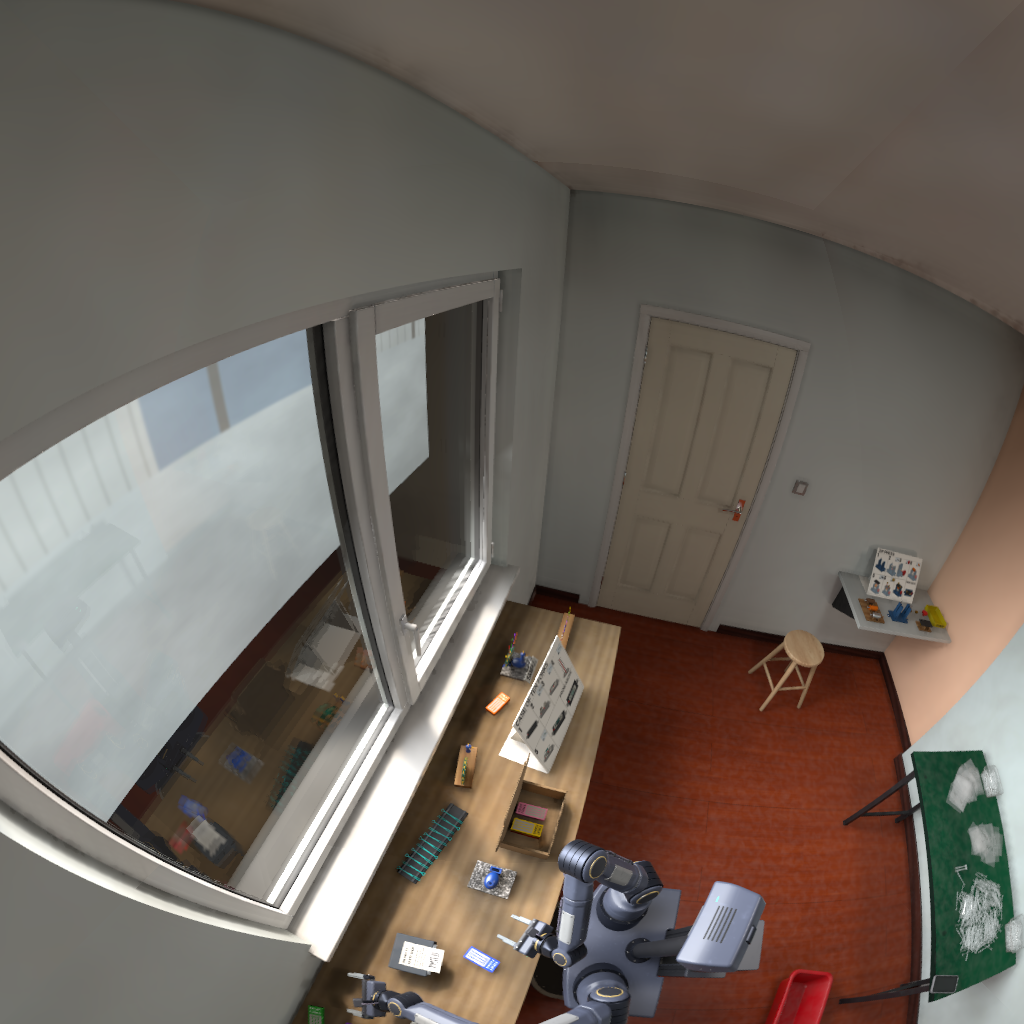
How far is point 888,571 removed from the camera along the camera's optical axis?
211.2cm

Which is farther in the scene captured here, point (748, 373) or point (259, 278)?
point (748, 373)

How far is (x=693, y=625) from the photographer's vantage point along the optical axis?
9.674 feet

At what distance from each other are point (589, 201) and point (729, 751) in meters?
3.04

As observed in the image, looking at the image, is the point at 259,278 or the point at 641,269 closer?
the point at 259,278

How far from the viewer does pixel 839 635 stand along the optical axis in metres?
2.60

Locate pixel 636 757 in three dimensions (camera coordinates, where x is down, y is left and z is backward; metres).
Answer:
(1.346, -0.683, -2.131)

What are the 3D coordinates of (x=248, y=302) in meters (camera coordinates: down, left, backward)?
(-0.246, 0.309, -0.421)

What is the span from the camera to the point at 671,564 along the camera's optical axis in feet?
8.99

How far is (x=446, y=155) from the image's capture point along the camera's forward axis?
28.14 inches

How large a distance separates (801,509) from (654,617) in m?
1.28

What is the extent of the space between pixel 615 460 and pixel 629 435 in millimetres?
181

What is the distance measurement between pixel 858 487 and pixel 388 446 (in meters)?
3.89

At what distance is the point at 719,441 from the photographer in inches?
88.06

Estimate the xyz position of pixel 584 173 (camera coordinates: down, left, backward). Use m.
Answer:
(-1.277, -0.274, -1.334)

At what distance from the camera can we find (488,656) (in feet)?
6.00

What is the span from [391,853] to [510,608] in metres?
1.22

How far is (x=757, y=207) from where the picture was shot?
4.287ft

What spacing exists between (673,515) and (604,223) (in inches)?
66.11

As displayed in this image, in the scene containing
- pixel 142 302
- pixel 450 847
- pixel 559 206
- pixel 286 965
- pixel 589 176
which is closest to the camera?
pixel 142 302

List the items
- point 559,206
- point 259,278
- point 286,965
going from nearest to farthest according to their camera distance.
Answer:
point 259,278 < point 286,965 < point 559,206

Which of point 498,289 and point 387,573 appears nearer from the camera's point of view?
point 387,573

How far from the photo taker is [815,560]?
238.3cm
